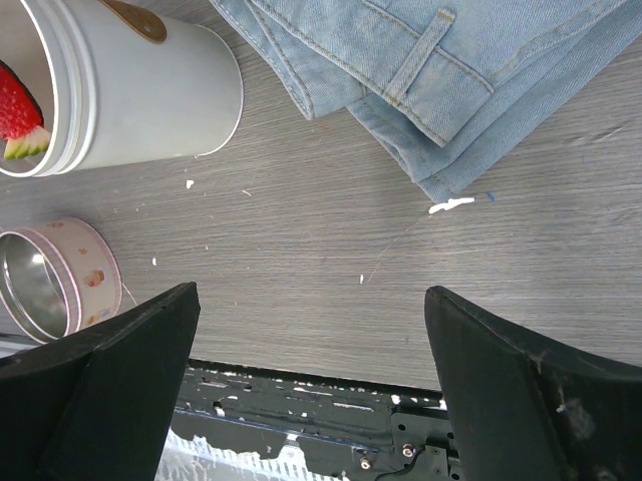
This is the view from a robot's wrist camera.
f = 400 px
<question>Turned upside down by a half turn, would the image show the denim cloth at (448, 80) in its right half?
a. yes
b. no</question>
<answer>b</answer>
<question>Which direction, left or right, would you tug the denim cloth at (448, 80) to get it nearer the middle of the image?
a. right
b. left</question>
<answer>b</answer>
